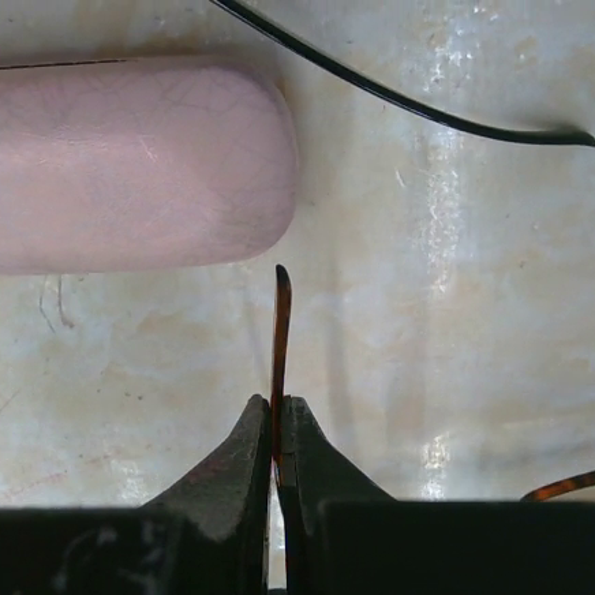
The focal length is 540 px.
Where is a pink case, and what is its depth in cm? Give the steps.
Pixel: (149, 163)
Opposite edges: (70, 64), (81, 271)
Apparent size = √((81 − 70)² + (271 − 64)²) = 207 px
Actual size ≈ 6.0 cm
Distance from the camera = focal length × actual size / apparent size = 540 × 6.0 / 207 = 15.7 cm
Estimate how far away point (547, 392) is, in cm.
22.4
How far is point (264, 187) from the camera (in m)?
0.153
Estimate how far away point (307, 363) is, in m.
0.222
